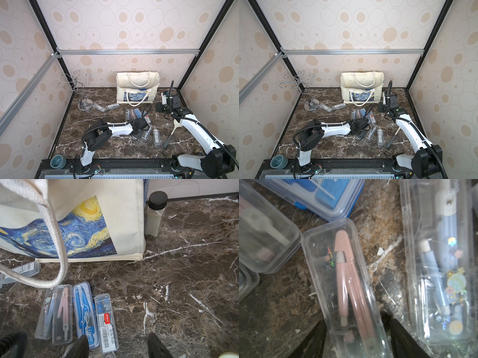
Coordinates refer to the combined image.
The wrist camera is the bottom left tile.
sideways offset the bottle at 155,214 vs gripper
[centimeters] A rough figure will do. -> Close to 9cm to the right.
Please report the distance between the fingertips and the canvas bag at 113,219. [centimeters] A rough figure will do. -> I estimate 16cm.
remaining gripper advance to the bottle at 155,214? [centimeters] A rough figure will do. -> 25cm ahead.
